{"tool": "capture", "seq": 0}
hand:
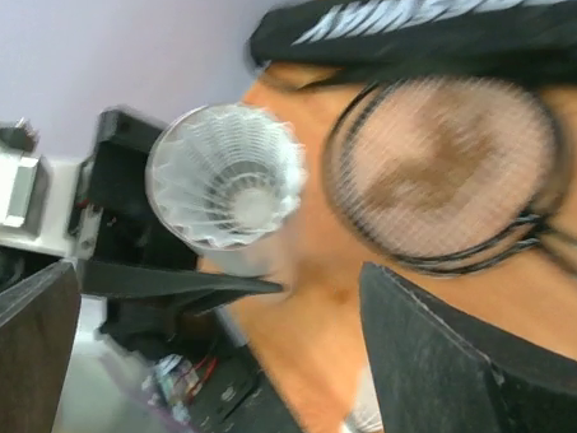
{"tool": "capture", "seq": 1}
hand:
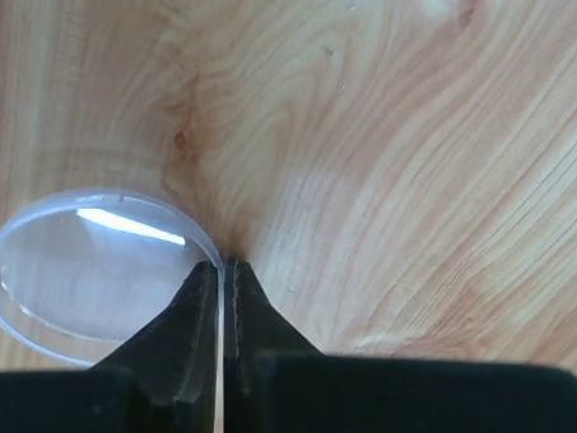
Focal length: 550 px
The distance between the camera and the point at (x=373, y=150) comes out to 13cm.
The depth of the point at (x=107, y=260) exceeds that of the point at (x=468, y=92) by 2cm.
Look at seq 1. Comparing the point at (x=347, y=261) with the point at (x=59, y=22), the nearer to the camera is the point at (x=59, y=22).
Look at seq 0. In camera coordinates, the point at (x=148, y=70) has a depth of 75cm.
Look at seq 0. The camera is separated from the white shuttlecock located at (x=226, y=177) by 25cm.
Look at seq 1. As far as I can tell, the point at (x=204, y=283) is 12cm from the camera.
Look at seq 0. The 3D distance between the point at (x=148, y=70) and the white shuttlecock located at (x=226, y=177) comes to 56cm.
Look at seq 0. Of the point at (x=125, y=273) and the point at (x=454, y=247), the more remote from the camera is the point at (x=454, y=247).
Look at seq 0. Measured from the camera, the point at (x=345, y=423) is 50cm away.
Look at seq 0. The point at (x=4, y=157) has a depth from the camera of 27cm.
